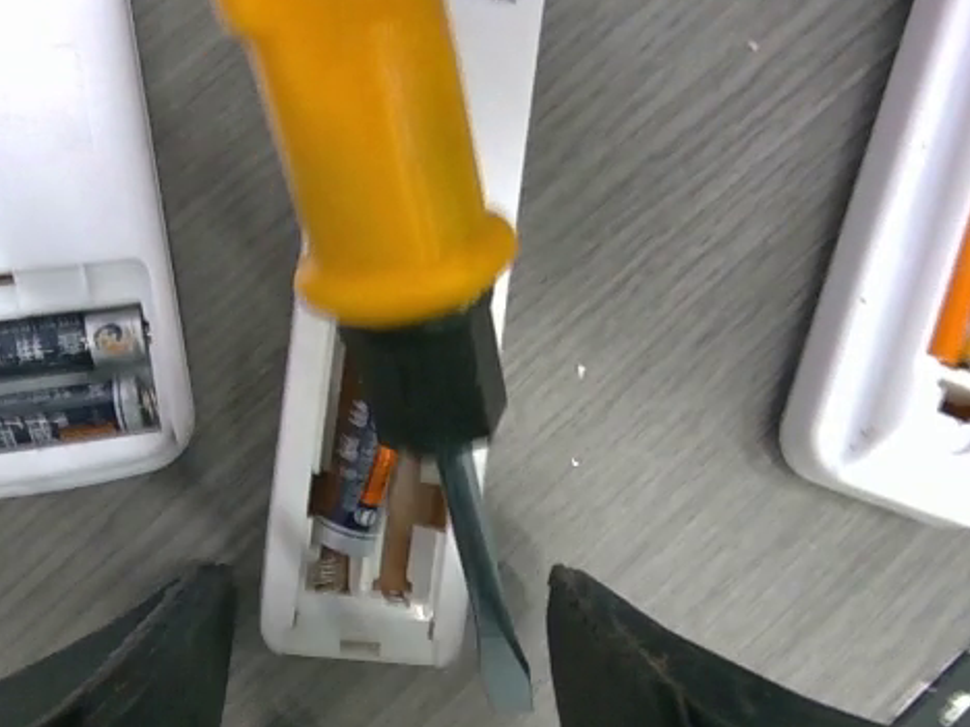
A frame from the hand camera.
With view-space z negative in front of the camera, would the battery @ 63,342 or the screwdriver @ 353,63 have a z of greater magnitude? Answer the battery @ 63,342 or the screwdriver @ 353,63. Answer: The battery
If a person described the screwdriver @ 353,63 as being to the left of the battery @ 63,342 here, did they get it right? Answer: No
Would the NumPy slice img[:, :img.shape[1] // 2] include the battery @ 63,342? Answer: Yes
